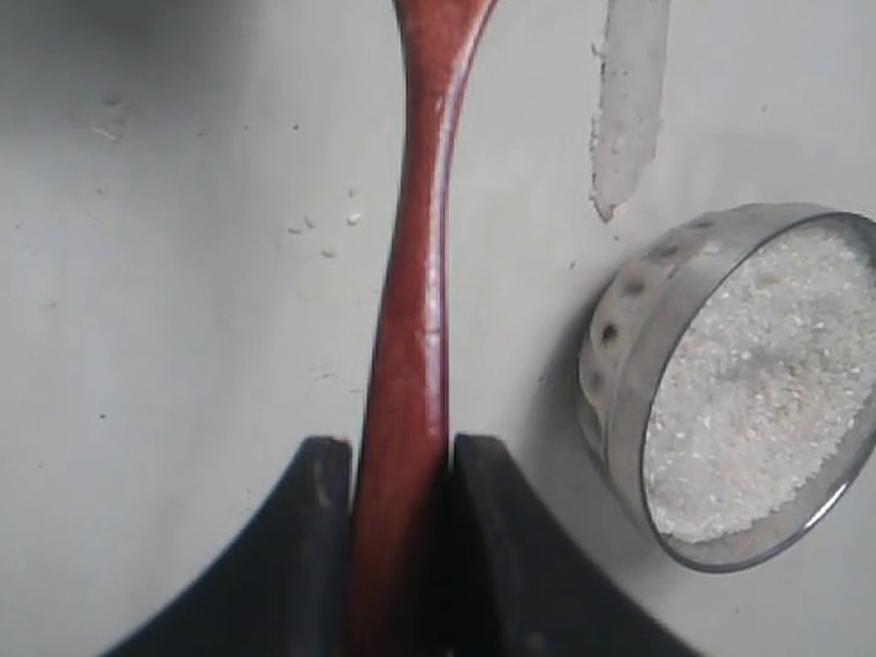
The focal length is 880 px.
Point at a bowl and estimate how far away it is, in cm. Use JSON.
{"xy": [650, 303], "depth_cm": 28.8}
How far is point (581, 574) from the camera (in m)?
0.083
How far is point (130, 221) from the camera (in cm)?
24.5
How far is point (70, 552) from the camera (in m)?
0.266
